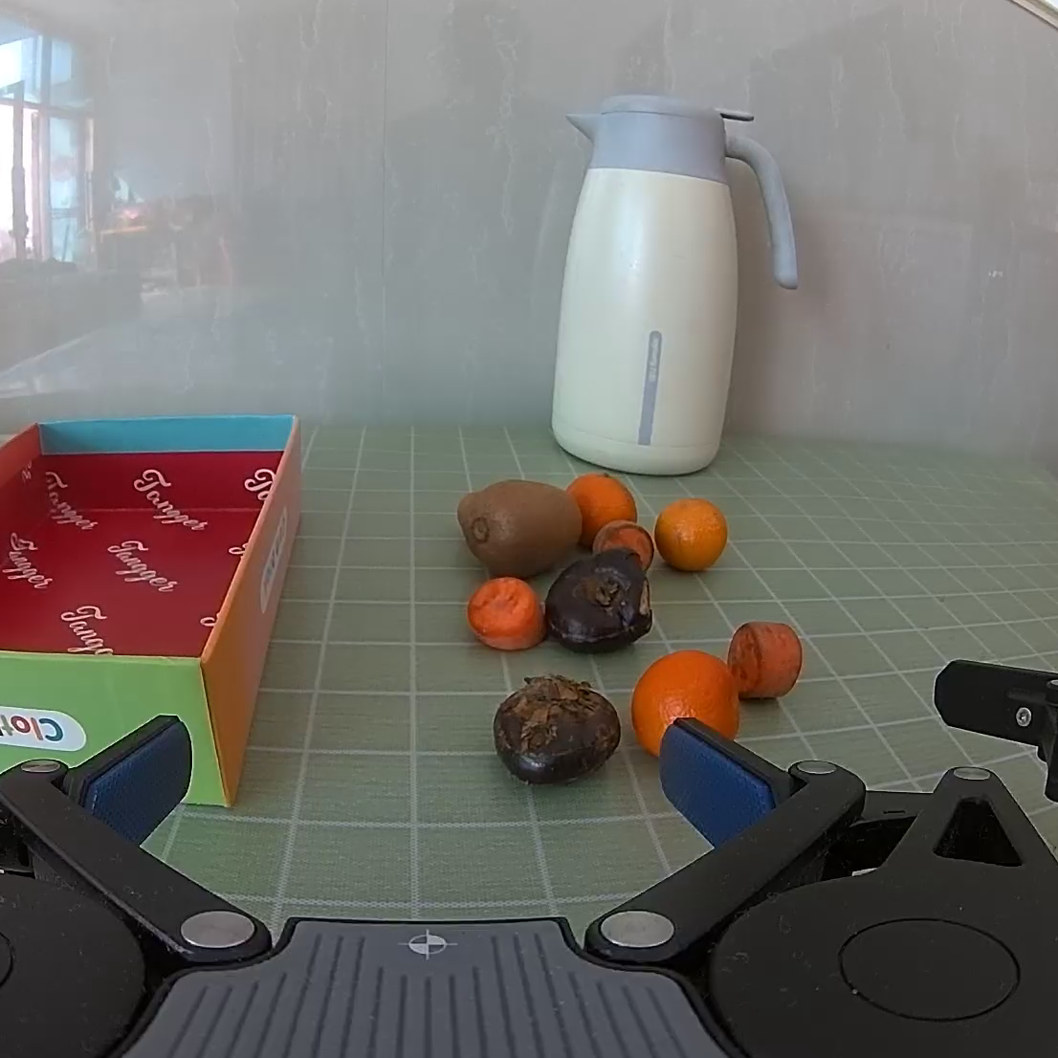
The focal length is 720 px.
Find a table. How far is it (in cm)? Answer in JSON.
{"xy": [908, 501], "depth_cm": 46.4}
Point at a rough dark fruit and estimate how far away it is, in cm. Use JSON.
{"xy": [556, 728], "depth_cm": 22.1}
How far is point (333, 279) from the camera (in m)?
0.560
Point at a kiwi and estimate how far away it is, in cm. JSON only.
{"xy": [517, 525], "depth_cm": 33.3}
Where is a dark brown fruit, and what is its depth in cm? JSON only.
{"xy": [599, 602], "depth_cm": 29.5}
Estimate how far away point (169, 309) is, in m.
0.568
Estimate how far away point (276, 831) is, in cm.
20.6
